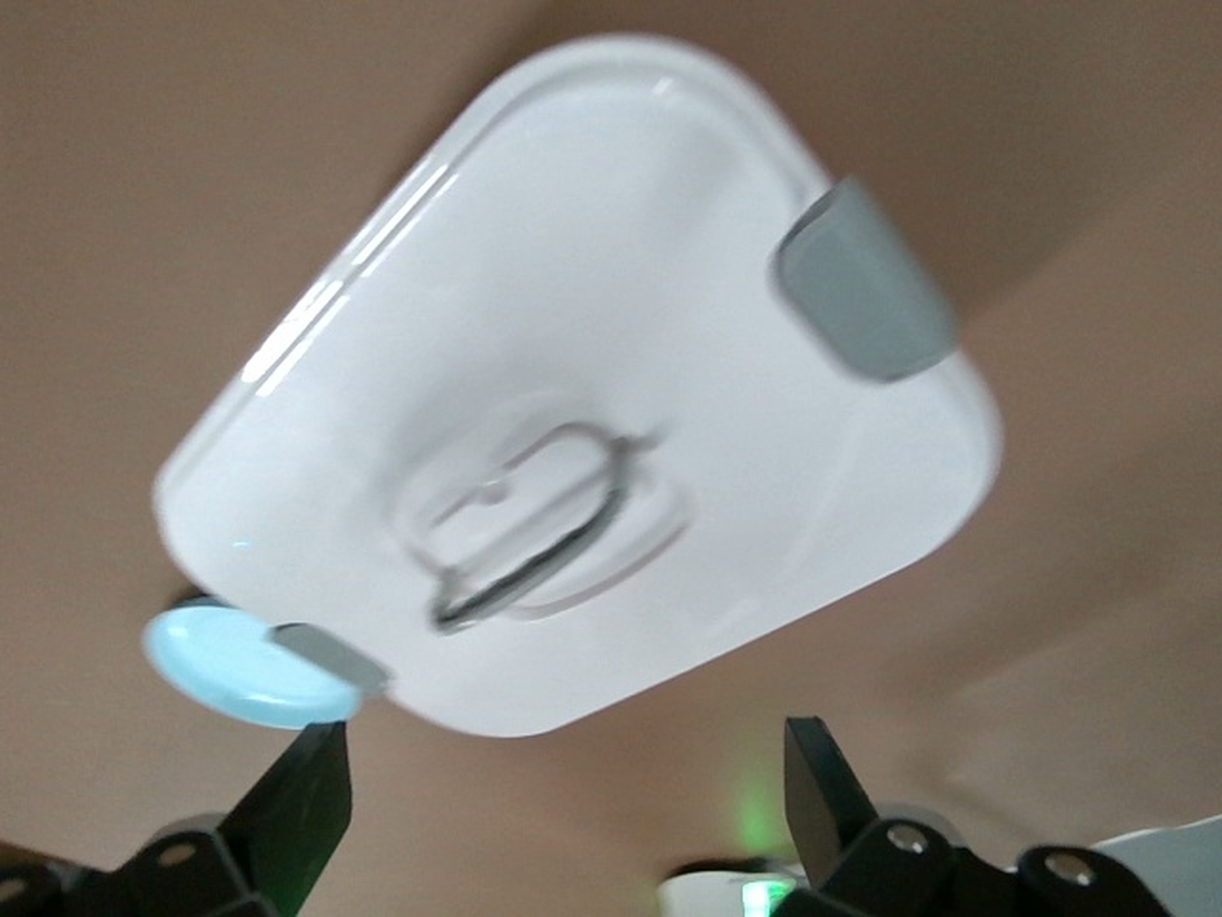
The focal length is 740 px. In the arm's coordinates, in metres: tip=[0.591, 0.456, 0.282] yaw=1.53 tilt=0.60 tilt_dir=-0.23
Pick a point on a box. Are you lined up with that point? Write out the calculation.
Box: pixel (571, 363)
Spot straight below the gripper: (625, 400)
Gap right in the picture: about -0.019 m
Gap up in the picture: about 0.014 m
Picture right, in the arm's axes = (cos(yaw), sin(yaw)) = (cos(1.53), sin(1.53)) = (0.041, 0.999)
Picture up, in the arm's axes = (-sin(yaw), cos(yaw)) = (-0.999, 0.041)
Move = gap right * picture right + gap up * picture up = -0.019 * (0.041, 0.999) + 0.014 * (-0.999, 0.041) = (-0.015, -0.018) m
Target = tip + move = (0.591, 0.456) + (-0.015, -0.018) = (0.576, 0.438) m
Length of the move = sqrt((-0.015)^2 + (-0.018)^2) = 0.023 m
Lined up (within 0.02 m)? 0.023 >= 0.02, so no
